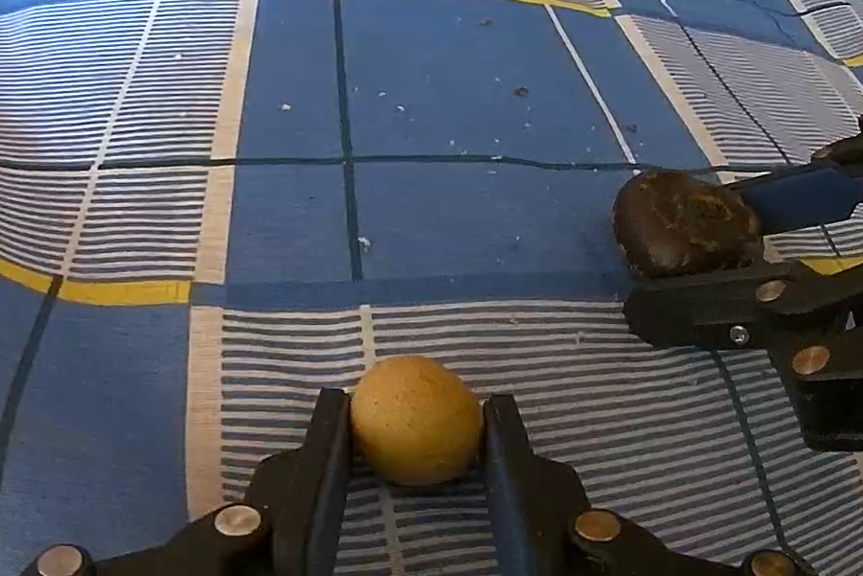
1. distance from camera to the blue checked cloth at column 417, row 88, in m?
0.198 m
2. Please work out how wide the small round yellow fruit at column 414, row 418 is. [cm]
2.5 cm
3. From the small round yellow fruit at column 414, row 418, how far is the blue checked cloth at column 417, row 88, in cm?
12.8 cm
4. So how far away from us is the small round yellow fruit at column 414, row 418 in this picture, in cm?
10.4 cm
